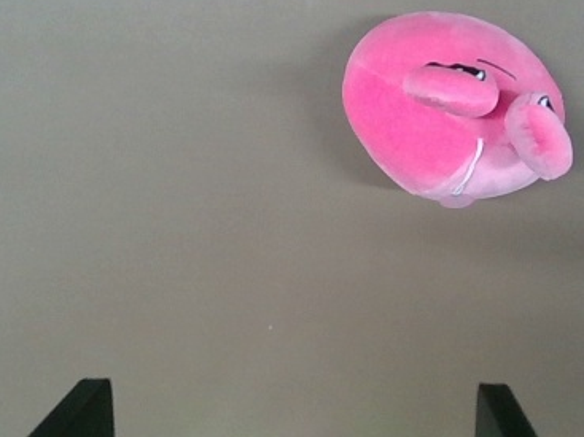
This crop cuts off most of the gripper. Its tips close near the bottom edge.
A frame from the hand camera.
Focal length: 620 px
how far to the pink toy from gripper tips in each direction
(in cm)
Answer: Right 9.0 centimetres, then up 9.3 centimetres, then forward 25.7 centimetres
